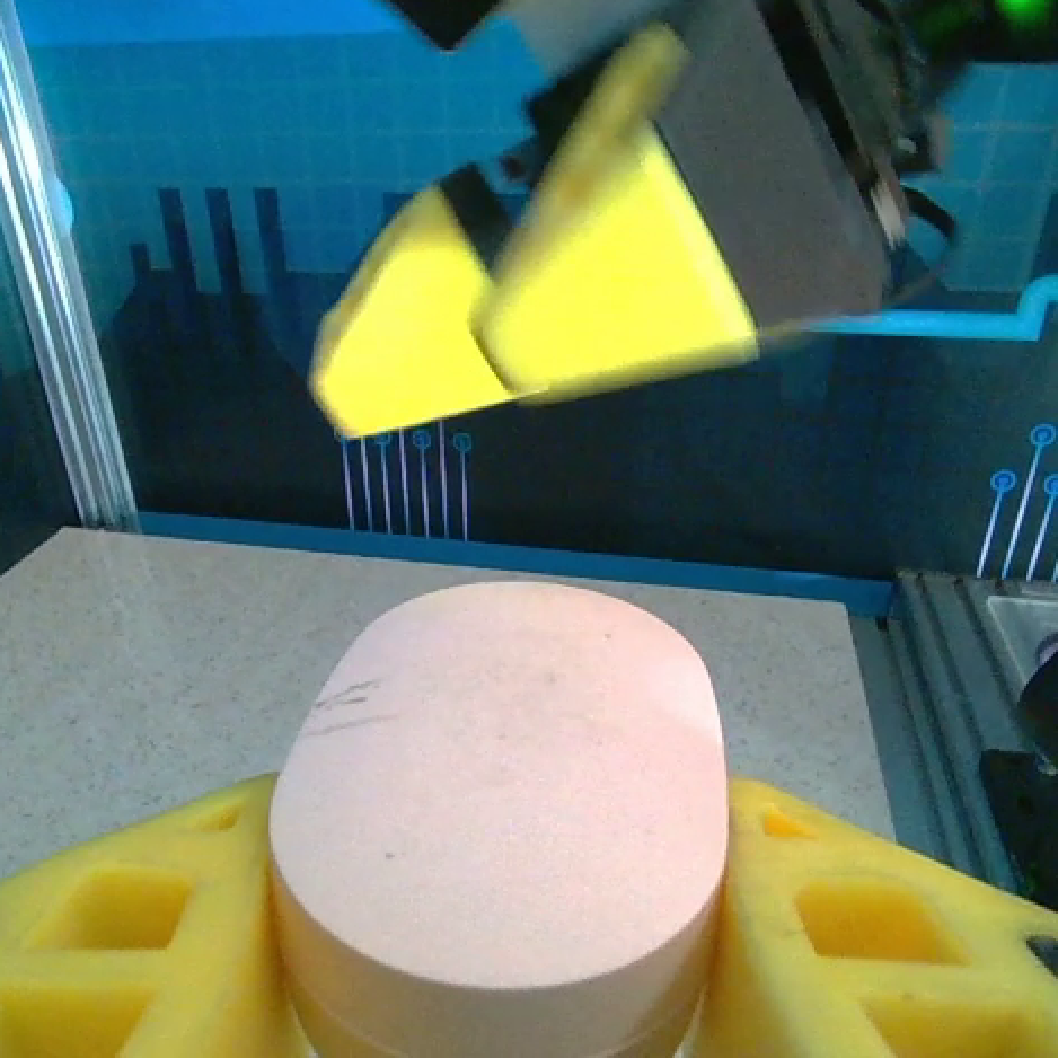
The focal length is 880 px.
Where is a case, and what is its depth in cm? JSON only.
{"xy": [497, 799], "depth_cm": 7.1}
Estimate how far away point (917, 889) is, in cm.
6.7
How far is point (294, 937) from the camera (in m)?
0.066
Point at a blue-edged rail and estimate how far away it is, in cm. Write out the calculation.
Location: (666, 580)
Edges: (143, 516), (887, 599)
Apparent size = √((887 − 143)² + (599 − 516)²) = 749 px
Actual size ≈ 68.9 cm
Distance from the camera = focal length × actual size / apparent size = 880 × 68.9 / 749 = 81.0 cm
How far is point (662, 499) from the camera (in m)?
0.735
